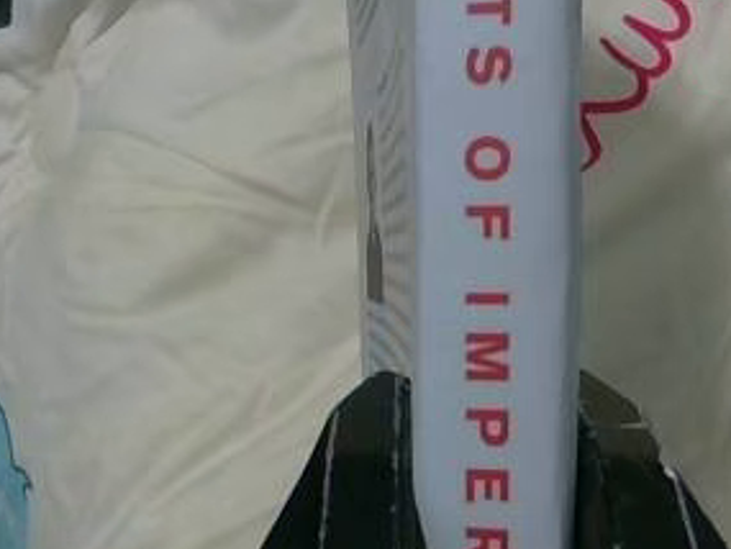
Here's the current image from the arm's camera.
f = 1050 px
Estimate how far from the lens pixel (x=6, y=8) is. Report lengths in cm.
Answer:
36.7 cm, roughly.
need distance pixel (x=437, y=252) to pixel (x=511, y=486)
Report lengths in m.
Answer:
They're about 0.017 m apart.
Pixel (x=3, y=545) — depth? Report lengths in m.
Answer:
Pixel (x=3, y=545) sits about 0.334 m away.
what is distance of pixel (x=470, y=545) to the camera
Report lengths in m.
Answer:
Roughly 0.075 m from the viewpoint.
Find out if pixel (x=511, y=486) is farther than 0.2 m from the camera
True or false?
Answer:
False.
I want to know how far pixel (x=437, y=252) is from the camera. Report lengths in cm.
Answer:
7.5 cm, roughly.
